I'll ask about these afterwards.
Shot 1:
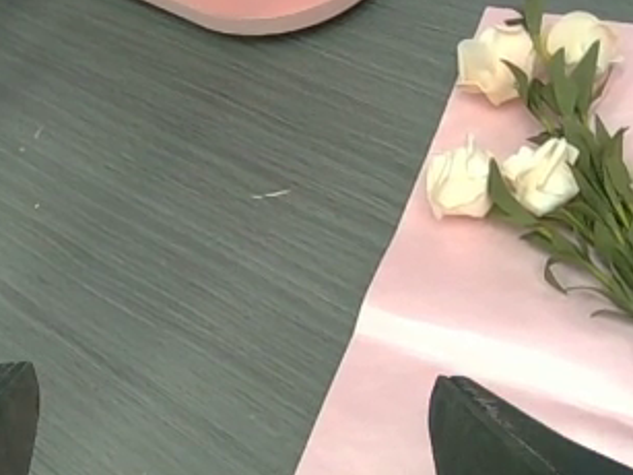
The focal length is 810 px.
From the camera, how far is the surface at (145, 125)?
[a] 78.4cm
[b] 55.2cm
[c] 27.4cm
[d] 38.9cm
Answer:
b
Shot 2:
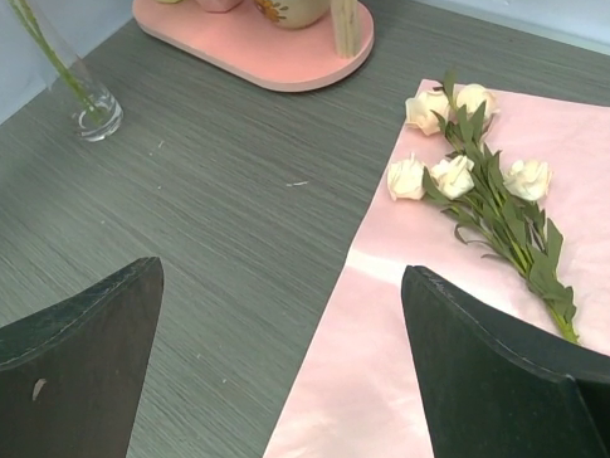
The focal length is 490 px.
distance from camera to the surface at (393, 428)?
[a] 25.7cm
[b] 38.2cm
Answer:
b
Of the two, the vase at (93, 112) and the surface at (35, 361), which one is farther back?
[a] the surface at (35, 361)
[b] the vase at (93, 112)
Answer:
b
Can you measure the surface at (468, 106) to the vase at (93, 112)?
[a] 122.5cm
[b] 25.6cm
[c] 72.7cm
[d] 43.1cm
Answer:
d
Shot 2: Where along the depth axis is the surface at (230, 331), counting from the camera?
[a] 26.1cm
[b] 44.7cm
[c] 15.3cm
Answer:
b
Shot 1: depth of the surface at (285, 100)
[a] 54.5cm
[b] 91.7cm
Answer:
a
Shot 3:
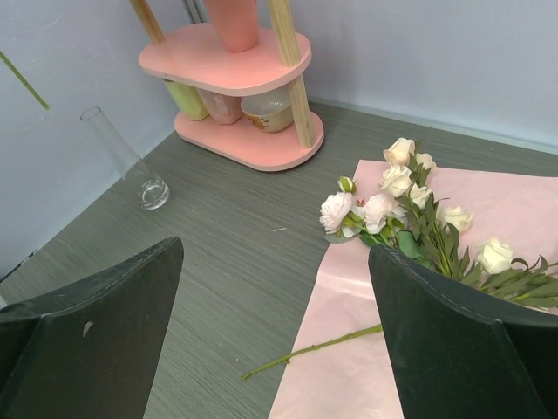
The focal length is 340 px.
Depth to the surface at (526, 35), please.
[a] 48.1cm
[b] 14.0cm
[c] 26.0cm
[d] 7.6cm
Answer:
a
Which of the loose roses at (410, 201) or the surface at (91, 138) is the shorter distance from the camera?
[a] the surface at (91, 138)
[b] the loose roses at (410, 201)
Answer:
b
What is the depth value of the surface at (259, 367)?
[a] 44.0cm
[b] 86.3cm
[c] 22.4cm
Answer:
a
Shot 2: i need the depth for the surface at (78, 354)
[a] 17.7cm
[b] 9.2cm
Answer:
b
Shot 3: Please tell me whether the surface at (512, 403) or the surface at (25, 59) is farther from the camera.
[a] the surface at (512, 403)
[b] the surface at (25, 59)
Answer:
b
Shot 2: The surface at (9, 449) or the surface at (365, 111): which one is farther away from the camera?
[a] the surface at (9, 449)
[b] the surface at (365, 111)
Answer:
b
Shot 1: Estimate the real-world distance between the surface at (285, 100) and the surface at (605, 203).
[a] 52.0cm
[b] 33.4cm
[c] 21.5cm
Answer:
c
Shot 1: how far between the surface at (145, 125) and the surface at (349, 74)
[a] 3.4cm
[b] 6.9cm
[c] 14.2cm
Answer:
c
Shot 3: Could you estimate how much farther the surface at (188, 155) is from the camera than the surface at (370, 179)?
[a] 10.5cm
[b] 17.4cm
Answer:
b
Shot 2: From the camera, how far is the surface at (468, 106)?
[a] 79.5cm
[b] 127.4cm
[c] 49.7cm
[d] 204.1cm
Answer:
c
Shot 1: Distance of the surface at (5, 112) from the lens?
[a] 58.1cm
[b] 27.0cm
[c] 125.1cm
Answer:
a
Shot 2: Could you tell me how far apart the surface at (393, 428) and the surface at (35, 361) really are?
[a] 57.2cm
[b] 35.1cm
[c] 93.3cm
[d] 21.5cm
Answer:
b
